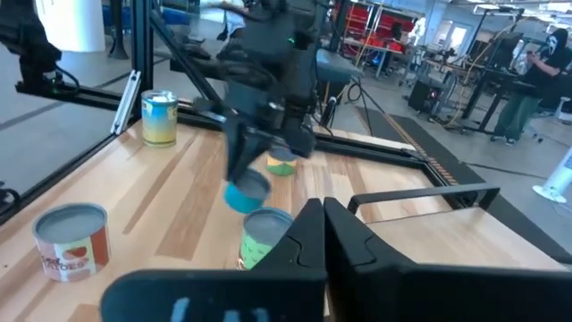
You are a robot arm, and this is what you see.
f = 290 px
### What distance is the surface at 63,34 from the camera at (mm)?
About 3363 mm from the camera.

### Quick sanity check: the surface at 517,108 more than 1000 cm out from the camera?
no

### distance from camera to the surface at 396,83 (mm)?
I'd estimate 4671 mm.

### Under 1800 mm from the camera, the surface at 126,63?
no

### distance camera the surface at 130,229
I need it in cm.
Approximately 39.1 cm.

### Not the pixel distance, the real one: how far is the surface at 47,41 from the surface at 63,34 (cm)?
That's roughly 363.8 cm.

